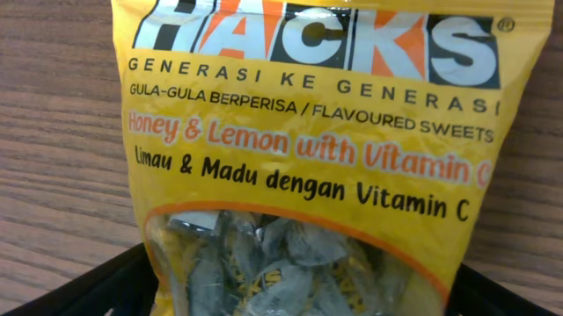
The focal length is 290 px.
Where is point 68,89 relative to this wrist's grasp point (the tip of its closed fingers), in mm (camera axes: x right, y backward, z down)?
(-79, -10, -59)

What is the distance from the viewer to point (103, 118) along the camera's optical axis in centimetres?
10.5

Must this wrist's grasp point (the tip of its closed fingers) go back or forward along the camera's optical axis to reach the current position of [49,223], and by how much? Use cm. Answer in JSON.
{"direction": "forward", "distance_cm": 2.2}

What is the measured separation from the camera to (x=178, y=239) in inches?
2.64

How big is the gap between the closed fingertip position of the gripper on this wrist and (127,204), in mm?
64

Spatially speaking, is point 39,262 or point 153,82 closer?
point 153,82

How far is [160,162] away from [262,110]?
0.086ft

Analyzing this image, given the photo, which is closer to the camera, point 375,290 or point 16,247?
point 375,290

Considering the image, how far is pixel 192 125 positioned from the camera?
64mm

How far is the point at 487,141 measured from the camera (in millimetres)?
59

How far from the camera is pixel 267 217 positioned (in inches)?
2.46

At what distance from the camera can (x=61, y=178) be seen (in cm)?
11.2

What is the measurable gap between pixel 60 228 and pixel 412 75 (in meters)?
0.14

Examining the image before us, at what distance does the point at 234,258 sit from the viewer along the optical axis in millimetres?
65

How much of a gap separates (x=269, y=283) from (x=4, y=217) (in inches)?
5.02

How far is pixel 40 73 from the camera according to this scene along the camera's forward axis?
4.15 inches

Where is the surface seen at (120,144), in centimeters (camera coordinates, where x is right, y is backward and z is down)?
(-6.1, -10.6, -0.5)

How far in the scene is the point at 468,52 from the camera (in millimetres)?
63

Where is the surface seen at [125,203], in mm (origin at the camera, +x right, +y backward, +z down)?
(-61, -110, 17)

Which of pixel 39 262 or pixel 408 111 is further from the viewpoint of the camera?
pixel 39 262

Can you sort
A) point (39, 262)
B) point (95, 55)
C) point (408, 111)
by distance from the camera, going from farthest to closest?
point (39, 262) > point (95, 55) > point (408, 111)

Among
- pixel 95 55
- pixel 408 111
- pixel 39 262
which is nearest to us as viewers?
pixel 408 111

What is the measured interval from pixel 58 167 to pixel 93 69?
0.04 metres

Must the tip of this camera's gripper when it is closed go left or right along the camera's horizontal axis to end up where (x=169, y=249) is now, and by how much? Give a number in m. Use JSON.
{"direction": "left", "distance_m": 0.026}

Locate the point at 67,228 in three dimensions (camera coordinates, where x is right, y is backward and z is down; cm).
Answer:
(-8.9, -11.6, 2.9)

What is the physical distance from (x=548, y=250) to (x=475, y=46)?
7.3cm

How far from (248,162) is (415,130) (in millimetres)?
36
